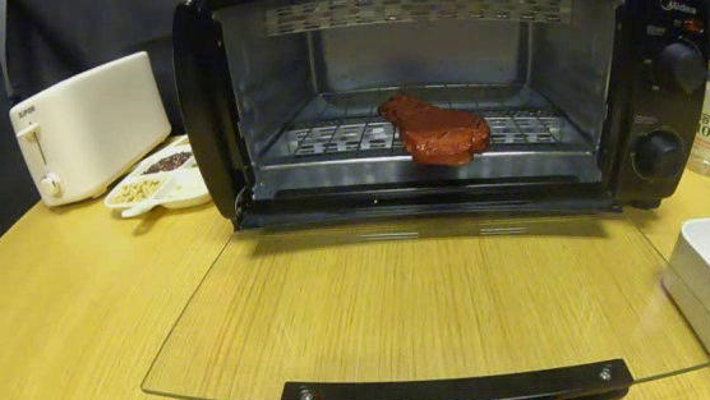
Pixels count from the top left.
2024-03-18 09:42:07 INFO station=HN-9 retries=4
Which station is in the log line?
The station is HN-9.
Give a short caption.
Open toaster oven on a wooden table
The black electric oven at (432, 86) is how far from the camera? Report lengths in metres.
About 0.439 m.
Tell me the distance from the camera to point (443, 200). Report lengths in metres.
About 0.272 m.
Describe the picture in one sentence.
An open black toaster oven with a reddish-brown piece of what looks like meat on its rack stands on a wooden table, with a white toaster and a divided white dish to the left.
I want to know how far point (381, 253) is from the camera. Report lengths in metres.
About 0.274 m.
What's the depth of point (516, 382) in this frame? Report lengths in metres.
About 0.131 m.
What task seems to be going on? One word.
Cooking
